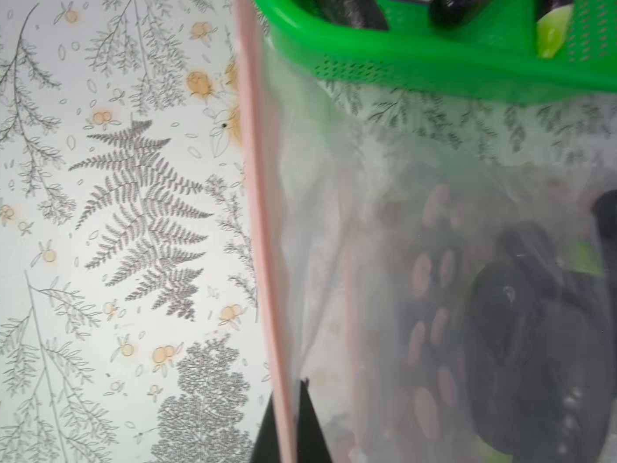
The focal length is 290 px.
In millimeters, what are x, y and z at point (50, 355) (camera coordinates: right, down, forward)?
(-193, 86, 205)

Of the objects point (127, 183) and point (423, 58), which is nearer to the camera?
point (423, 58)

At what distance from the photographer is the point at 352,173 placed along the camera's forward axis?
0.277 meters

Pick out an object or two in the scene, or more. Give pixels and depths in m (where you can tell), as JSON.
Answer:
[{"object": "zipper", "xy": [257, 191]}, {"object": "bag", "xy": [385, 169], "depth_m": 0.287}]

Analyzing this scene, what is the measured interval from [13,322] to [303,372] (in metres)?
0.223

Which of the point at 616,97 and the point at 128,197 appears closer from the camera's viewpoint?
the point at 128,197

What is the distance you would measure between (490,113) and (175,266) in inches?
13.53

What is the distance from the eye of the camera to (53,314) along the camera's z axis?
0.206 m

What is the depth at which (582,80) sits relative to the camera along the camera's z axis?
224 mm

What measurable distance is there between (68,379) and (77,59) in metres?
0.231

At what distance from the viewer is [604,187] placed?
1.170ft

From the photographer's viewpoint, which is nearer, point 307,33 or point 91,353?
point 307,33

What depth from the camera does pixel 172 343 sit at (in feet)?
0.751

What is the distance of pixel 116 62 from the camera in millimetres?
227

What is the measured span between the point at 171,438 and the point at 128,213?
0.557 feet

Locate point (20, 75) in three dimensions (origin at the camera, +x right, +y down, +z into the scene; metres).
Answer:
(-0.221, -0.111, 0.208)

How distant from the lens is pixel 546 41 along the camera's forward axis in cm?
32.3

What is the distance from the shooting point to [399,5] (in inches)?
11.71
